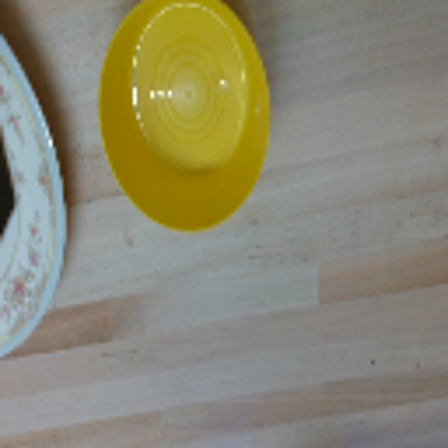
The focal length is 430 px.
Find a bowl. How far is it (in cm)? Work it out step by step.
Location: (187, 110)
Edges: (99, 115), (267, 115)
Span in the image = 267 - 99 = 168 px
True span ~ 11.7 cm
Depth = focal length * true span / span in the image = 430 * 11.7 / 168 = 29.9 cm
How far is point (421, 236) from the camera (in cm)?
37.0
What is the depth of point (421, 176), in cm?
35.0
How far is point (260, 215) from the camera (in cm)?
36.1
